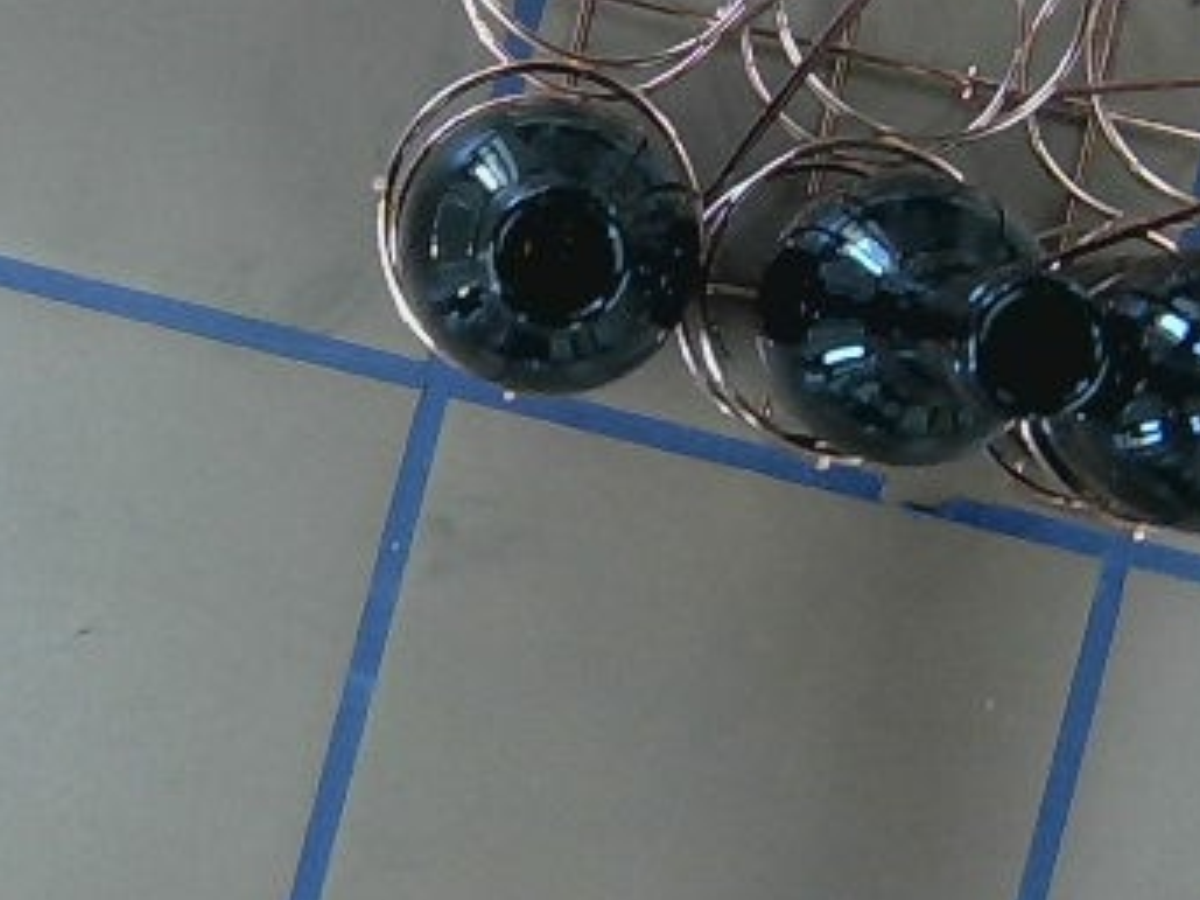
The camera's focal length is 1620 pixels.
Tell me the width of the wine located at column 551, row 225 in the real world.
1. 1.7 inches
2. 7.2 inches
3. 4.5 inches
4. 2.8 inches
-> 4.
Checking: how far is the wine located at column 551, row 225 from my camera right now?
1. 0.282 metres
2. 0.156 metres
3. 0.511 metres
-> 1.
